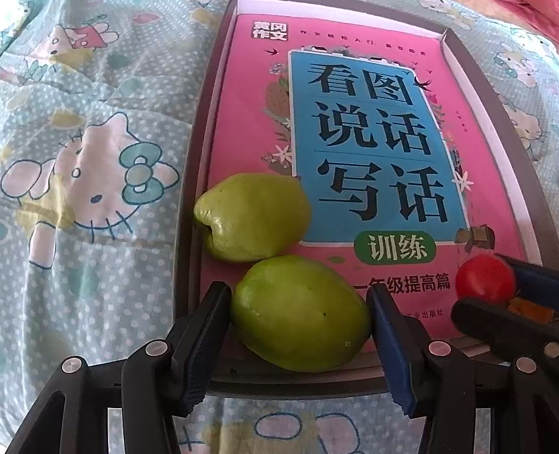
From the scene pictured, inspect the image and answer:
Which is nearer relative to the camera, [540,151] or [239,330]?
[239,330]

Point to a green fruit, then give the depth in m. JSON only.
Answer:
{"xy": [298, 311], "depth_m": 0.099}

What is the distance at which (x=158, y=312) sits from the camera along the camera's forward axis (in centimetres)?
13.3

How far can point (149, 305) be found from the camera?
0.13 m

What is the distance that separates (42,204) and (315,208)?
16.4 cm

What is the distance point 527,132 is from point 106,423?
391 mm

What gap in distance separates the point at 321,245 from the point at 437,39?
0.872 ft

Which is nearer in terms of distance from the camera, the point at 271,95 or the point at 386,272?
the point at 386,272

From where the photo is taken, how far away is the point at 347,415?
127mm

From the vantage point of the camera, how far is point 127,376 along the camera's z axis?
2.59 inches

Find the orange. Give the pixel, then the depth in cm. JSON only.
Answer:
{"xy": [529, 309], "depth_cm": 10.9}

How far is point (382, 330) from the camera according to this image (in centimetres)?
9.4

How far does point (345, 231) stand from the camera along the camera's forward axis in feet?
0.52

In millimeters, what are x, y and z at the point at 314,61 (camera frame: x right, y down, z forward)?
(26, -131, 215)

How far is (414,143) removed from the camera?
190mm

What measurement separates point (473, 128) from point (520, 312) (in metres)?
0.17

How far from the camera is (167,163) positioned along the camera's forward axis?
6.51 inches

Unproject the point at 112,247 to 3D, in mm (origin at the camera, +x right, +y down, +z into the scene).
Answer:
(-86, 12, 141)

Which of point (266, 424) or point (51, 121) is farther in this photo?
point (51, 121)
